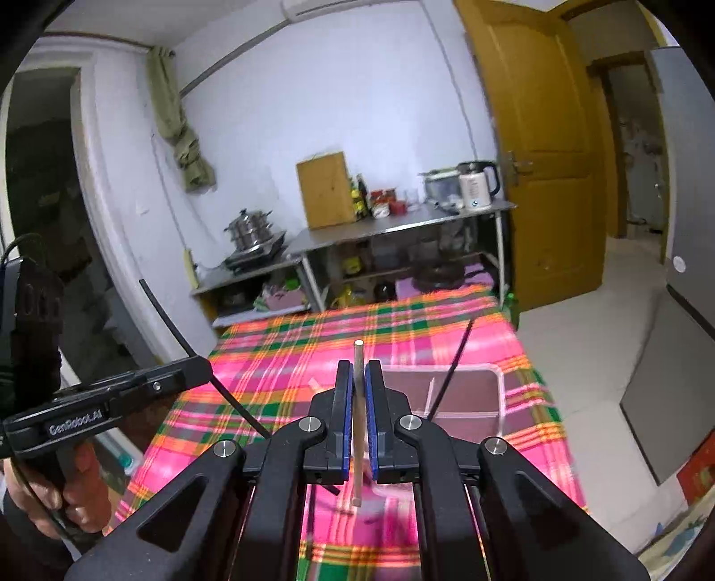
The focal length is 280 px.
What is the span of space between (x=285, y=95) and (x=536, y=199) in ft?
5.272

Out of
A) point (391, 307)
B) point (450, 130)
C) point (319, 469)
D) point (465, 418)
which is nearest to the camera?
point (319, 469)

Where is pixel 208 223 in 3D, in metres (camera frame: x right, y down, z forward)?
(-1.053, -0.549, 1.714)

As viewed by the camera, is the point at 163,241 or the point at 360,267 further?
the point at 360,267

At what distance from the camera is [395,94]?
4.259 ft

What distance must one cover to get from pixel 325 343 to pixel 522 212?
1.288 metres

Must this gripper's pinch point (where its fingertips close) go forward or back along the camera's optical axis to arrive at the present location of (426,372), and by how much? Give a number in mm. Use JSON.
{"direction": "forward", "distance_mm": 148}

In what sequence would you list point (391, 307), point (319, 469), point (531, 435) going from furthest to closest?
point (391, 307) → point (531, 435) → point (319, 469)

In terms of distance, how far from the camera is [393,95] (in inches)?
51.29

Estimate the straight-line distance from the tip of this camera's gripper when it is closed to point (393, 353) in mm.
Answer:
402

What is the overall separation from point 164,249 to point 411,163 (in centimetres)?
152.0

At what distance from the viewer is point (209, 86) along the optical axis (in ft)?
4.080

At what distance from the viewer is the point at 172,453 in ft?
1.284

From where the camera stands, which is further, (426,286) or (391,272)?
(391,272)

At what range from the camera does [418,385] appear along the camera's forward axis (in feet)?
0.941

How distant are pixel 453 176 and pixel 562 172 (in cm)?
68.6

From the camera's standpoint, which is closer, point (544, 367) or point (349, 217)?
point (544, 367)

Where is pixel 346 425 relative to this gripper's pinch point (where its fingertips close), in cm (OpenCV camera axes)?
(-0.4, 0.2, -5.0)

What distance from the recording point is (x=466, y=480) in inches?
2.49

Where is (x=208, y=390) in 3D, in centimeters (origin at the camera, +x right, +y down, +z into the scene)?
(-34.5, 21.1, 55.4)

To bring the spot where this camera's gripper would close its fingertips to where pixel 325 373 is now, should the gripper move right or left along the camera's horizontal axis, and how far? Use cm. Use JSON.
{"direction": "left", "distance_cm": 5.6}

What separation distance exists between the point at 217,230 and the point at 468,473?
80.33 inches

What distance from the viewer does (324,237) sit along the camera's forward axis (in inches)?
56.62

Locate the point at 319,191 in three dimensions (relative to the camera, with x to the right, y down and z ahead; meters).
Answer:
(-0.216, -0.661, 1.573)

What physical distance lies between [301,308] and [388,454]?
1.399 meters

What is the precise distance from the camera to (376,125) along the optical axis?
140.7 centimetres

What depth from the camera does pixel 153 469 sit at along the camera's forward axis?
0.355 metres
